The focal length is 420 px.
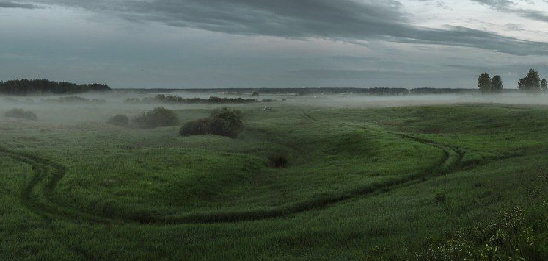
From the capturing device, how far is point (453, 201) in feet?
79.2

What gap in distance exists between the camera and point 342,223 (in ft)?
74.6

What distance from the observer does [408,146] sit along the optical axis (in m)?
51.9

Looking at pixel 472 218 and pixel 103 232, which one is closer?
pixel 472 218

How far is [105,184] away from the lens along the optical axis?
3157cm

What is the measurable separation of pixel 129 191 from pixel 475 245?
80.4 feet

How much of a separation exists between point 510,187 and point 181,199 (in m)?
20.6

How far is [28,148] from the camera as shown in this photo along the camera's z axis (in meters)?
44.9

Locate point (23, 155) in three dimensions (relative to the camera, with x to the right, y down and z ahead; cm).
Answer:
(-2623, 262, 4192)

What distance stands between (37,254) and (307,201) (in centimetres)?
1711

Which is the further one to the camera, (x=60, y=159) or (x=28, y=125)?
(x=28, y=125)

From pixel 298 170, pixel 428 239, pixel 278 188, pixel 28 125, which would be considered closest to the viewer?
pixel 428 239

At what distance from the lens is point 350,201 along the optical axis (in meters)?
29.7

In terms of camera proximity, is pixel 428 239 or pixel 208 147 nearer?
pixel 428 239

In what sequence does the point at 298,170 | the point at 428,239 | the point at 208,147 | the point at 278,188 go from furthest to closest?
the point at 208,147 → the point at 298,170 → the point at 278,188 → the point at 428,239

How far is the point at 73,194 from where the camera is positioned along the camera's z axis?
28.7m

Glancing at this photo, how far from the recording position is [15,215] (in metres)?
23.8

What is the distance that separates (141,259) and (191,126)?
51.5m

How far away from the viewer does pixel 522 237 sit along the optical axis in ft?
32.1

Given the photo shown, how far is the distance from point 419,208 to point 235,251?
432 inches

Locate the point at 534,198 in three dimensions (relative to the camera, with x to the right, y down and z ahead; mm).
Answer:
(9908, 2615, 17113)

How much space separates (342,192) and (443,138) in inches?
1359

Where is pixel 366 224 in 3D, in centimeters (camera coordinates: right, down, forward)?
(458, 476, 2169)
